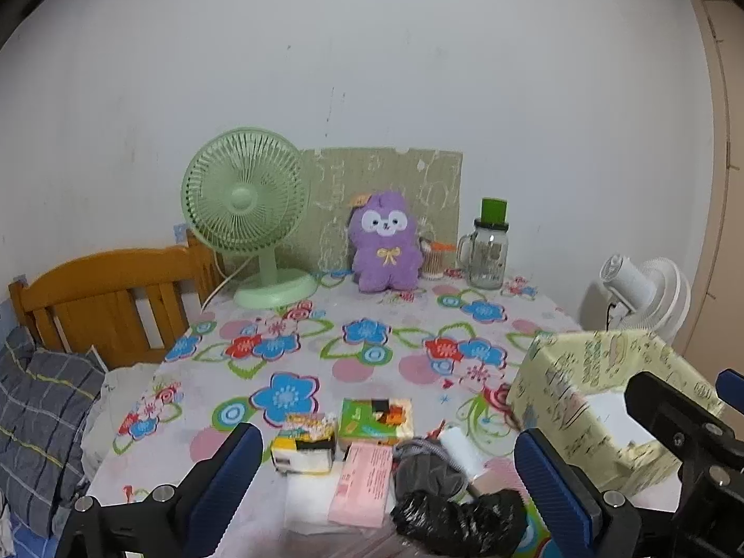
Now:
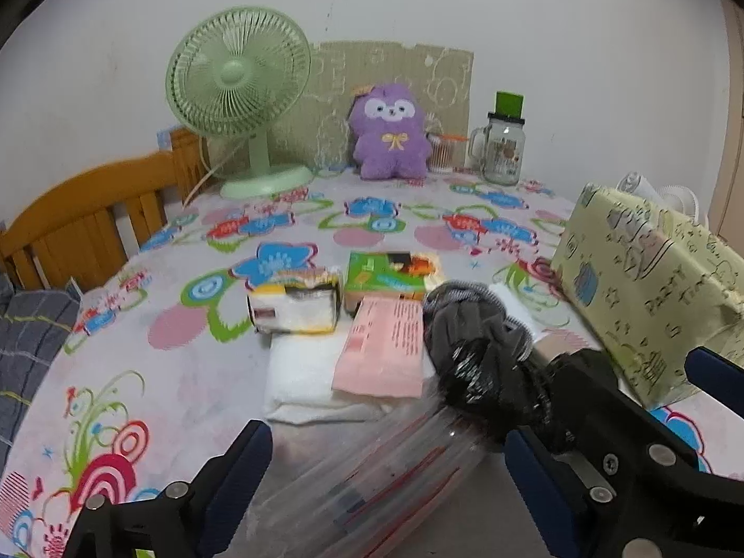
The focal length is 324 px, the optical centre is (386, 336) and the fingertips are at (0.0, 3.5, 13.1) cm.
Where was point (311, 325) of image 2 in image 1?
[314, 469]
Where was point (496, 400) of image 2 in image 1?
[425, 533]
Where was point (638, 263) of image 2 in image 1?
[562, 417]
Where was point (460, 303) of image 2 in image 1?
[417, 456]
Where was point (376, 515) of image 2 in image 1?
out of view
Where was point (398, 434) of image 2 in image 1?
[367, 547]
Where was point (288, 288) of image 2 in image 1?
[298, 442]
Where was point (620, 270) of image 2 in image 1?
[550, 419]
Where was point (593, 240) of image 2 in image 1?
[535, 389]
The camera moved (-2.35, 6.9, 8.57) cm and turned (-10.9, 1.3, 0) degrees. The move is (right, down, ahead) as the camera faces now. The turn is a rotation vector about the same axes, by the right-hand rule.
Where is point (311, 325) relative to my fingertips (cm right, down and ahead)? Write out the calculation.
Same point in image 1: (314, 469)
Lens distortion: too large to triangulate
Estimated depth ≈ 18.1 cm
Right of the camera = (x - centre x) * depth / focal length = (311 - 386) * 18.1 / 324 = -4.2 cm
Down from the camera = (y - centre y) * depth / focal length = (325 - 336) * 18.1 / 324 = -0.6 cm
From the fingertips = (right, down, depth) - fingertips = (-4.2, -0.6, 18.1) - (0.0, 3.5, 13.1) = (-4.2, -4.1, 5.0) cm
Would the fingertips close on that exact spot? no
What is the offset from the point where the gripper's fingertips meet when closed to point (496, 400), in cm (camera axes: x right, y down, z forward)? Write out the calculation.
Same point in image 1: (425, 533)
Lens distortion: significant, but it mostly cancels in the depth
With the camera's turn undone = (425, 533) rotated by (10.9, -1.3, 0) degrees = (414, 456)
Disparity in x = 414 - 496 = -82 px
Pixels from centre = 414 - 386 = 28 px
Depth = (focal length * move right - pixels from centre * move ahead) / disparity = (324 * (-2.35) - 28 * 8.57) / (-82) = (-761.4 - 239.96) / (-82) = -1001.36 / (-82) = 12.2 cm
Right of the camera ≈ 4.4 cm
Down from the camera ≈ 2.6 cm
From the fingertips = (right, down, depth) - fingertips = (4.4, 2.6, 12.2) - (0.0, 3.5, 13.1) = (4.4, -0.9, -0.9) cm
Would the fingertips close on that exact spot? maybe
